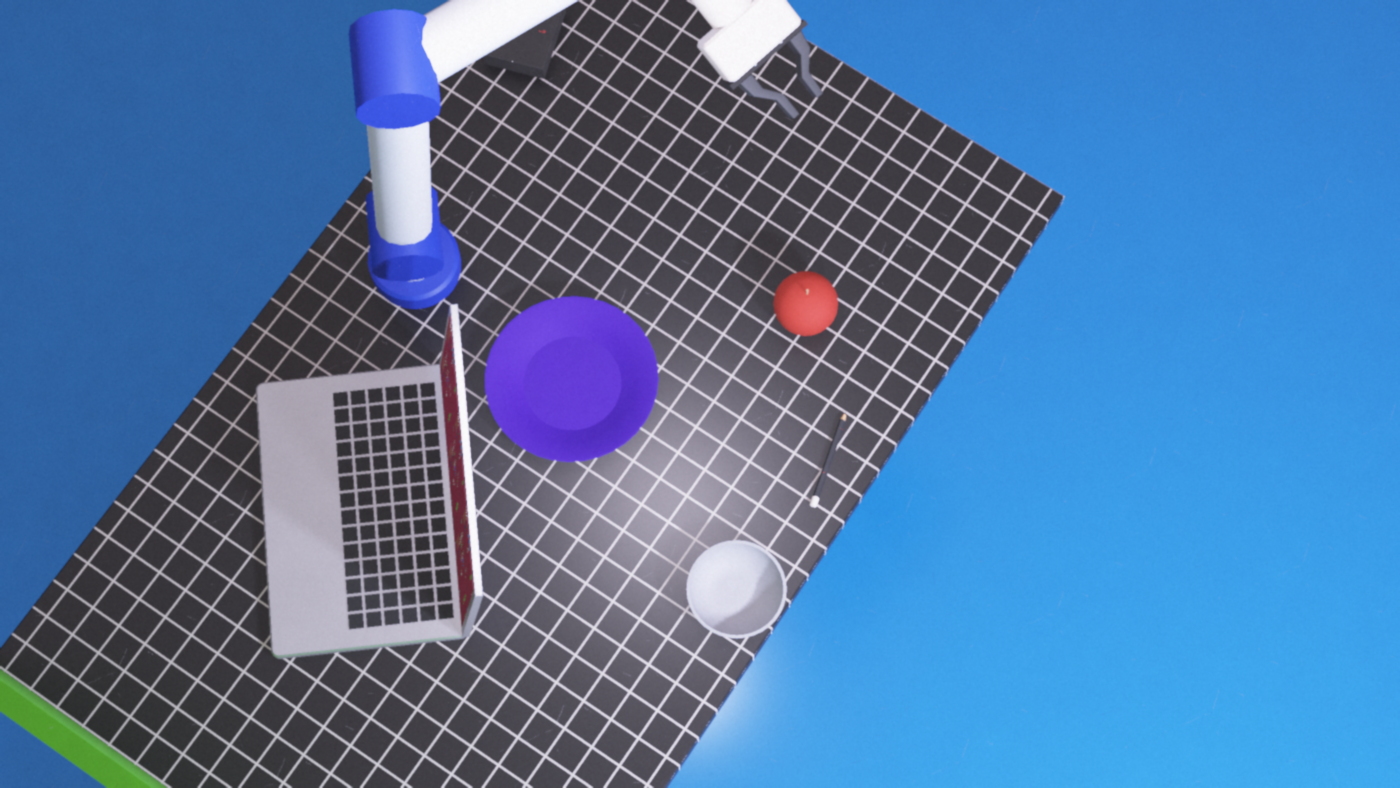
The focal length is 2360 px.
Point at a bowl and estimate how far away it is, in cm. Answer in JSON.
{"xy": [736, 589], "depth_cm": 250.8}
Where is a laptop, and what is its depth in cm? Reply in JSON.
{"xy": [369, 507], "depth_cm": 252.7}
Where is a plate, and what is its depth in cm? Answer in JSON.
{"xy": [571, 379], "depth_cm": 257.8}
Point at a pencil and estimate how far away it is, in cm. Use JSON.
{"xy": [828, 461], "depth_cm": 254.7}
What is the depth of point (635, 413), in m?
2.55
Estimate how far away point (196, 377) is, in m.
3.29
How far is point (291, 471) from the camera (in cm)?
254.0
